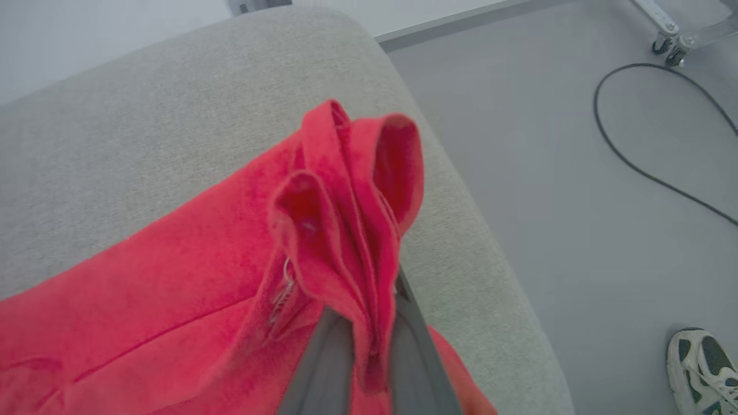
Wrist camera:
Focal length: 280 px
What's the camera's distance to the grey cushion at [115, 114]? 0.256 m.
Which is the more faraway one, the surface at [65, 44] or the surface at [191, 136]? The surface at [65, 44].
How far away does the surface at [228, 136] sit from the point where this was shot? 0.241 m.
the depth at the surface at [219, 150]? 0.234 m.
From where this photo was taken, how far away is the surface at [164, 76]? 0.278 m.
Taking 0.12 m as the threshold, is the surface at [158, 78] beyond it from the camera? (Y/N) Y.
I'm checking: the surface at [135, 134] further than 0.15 m from the camera? (Y/N) Y.
